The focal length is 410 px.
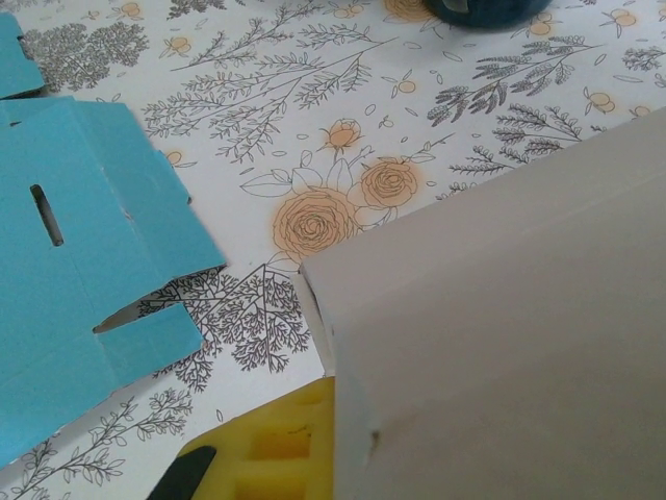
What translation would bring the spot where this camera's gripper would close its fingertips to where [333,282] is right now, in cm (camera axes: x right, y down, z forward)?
(-0.3, -2.1, 8.0)

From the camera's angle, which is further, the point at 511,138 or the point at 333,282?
the point at 511,138

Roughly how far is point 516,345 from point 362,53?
182 millimetres

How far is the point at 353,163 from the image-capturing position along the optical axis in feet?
0.67

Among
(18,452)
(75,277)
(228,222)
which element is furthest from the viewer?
(228,222)

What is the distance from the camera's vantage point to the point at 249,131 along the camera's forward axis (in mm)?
219

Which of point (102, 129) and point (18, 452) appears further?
point (102, 129)

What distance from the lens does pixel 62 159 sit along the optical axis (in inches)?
7.63

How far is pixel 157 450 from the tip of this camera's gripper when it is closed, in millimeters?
100

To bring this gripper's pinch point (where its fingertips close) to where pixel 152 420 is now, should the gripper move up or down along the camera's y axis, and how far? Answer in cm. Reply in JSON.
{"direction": "down", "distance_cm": 3.2}

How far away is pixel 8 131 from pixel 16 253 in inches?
2.98

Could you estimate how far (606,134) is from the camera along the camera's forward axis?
19.7cm

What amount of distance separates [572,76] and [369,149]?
119 millimetres

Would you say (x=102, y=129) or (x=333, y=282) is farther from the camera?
(x=102, y=129)

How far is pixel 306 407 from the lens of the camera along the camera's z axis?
3.02 inches

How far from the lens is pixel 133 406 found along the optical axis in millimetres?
160

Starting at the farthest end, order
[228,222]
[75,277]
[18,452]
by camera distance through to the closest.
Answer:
[228,222], [75,277], [18,452]

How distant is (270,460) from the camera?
0.06 meters

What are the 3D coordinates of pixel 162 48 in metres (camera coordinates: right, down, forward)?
(-0.111, -0.129, 0.256)

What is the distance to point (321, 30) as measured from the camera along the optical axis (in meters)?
0.25

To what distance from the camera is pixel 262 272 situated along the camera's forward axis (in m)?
0.18

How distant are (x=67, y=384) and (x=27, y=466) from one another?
4.0 cm

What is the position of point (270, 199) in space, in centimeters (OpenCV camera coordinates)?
(-3.2, -2.5, 19.8)

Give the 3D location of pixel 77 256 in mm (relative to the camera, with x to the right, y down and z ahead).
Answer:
(-109, 3, 169)

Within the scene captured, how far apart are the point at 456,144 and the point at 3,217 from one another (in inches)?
8.46

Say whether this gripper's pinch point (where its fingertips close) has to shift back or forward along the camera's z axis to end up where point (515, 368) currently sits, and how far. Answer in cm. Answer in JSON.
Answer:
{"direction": "forward", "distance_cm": 5.4}
